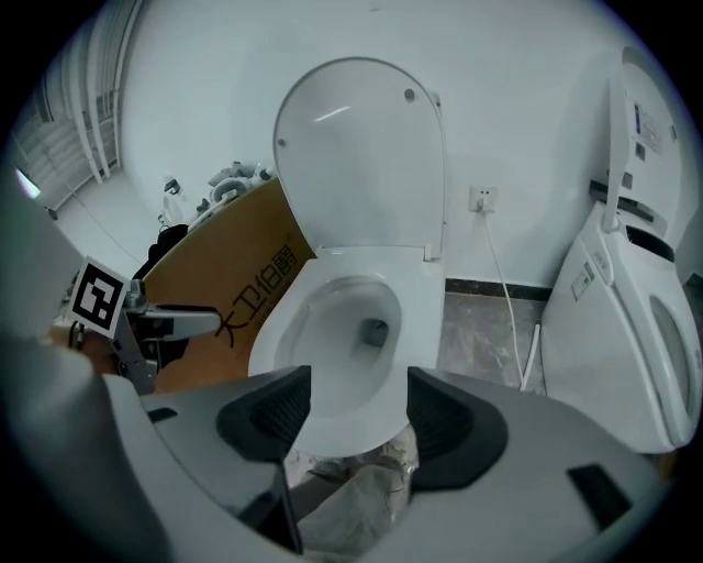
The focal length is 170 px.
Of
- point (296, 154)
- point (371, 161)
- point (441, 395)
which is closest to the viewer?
point (441, 395)

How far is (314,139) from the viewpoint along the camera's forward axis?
26.6cm

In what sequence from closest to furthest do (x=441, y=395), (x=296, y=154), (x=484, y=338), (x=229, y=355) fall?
(x=441, y=395) < (x=296, y=154) < (x=229, y=355) < (x=484, y=338)

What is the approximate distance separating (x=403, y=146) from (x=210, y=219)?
0.42m

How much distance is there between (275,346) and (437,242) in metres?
0.40

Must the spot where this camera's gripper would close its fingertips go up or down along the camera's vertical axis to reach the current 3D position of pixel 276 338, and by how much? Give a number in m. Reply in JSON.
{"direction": "down", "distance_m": 0.060}

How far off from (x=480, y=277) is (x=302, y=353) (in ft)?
2.39

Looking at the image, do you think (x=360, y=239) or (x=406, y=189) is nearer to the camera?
(x=406, y=189)

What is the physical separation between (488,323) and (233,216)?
3.130 feet

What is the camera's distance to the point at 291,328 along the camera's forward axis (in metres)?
0.37

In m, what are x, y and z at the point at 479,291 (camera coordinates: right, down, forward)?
(0.576, 0.031, 0.657)

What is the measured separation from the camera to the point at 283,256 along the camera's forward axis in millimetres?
506

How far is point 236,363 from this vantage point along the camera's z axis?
0.38m

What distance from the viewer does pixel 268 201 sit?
42.6 centimetres

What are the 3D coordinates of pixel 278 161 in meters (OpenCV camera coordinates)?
(-0.179, -0.296, 0.322)

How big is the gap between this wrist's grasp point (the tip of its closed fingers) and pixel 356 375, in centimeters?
35.8

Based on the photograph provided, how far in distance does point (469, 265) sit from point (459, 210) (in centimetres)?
24.1

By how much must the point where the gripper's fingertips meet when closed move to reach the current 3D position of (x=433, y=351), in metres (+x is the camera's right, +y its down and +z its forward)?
(0.124, 0.044, 0.116)

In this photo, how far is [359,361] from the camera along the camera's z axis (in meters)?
0.45

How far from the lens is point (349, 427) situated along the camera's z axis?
0.18m

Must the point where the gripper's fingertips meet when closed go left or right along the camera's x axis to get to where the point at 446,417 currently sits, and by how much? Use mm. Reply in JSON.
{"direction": "right", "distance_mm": 49}

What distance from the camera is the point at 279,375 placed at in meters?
0.07

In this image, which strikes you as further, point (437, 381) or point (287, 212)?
point (287, 212)

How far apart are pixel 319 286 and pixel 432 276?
0.26 metres

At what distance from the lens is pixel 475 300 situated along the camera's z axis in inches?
26.12

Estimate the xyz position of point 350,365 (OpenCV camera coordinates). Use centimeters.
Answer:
(-0.8, 22.4, 43.7)

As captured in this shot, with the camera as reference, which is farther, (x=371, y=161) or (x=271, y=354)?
(x=271, y=354)
